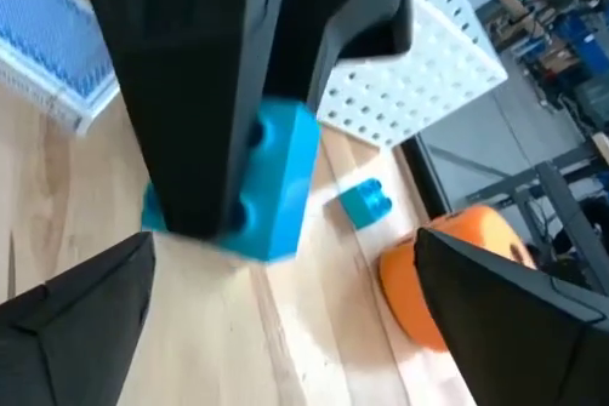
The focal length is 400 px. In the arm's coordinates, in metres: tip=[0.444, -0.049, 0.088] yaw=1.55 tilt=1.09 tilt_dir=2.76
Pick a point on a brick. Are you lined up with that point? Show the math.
Brick: at (277, 182)
Going straight down, the gripper lands at: (152, 333)
Gap right in the image: about -0.025 m (measured in the arm's xy plane; from this camera angle, the point appears right of the landing spot)
Gap up in the image: about -0.003 m
Image right, in the arm's axes = (cos(yaw), sin(yaw)) = (cos(1.55), sin(1.55)) = (0.021, 1.000)
Image up, in the arm's axes = (-sin(yaw), cos(yaw)) = (-1.000, 0.021)
Move = gap right * image right + gap up * image up = -0.025 * (0.021, 1.000) + (-0.003) * (-1.000, 0.021) = (0.002, -0.025) m
New position = tip + move = (0.444, -0.049) + (0.002, -0.025) = (0.446, -0.074) m
Distance to move = sqrt(0.002^2 + (-0.025)^2) = 0.025 m
Lined up (within 0.02 m)? 0.025 >= 0.02, so no
